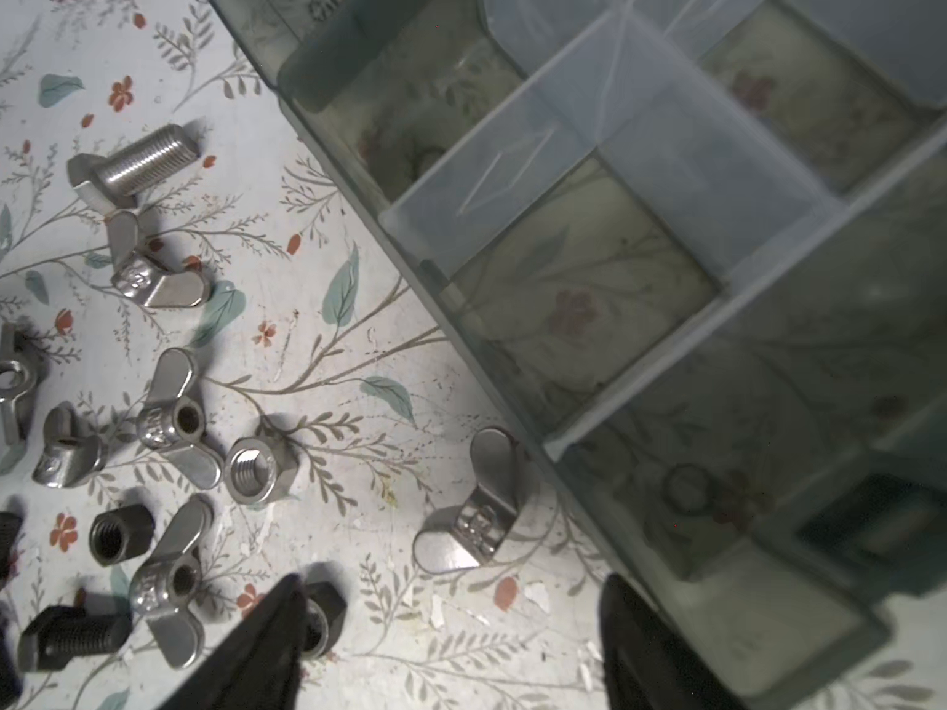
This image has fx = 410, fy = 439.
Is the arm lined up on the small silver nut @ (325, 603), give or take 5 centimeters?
no
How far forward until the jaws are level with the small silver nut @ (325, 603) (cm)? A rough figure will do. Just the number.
4
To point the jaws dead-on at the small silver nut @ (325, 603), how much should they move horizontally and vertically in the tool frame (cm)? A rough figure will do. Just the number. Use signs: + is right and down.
[-5, 5]
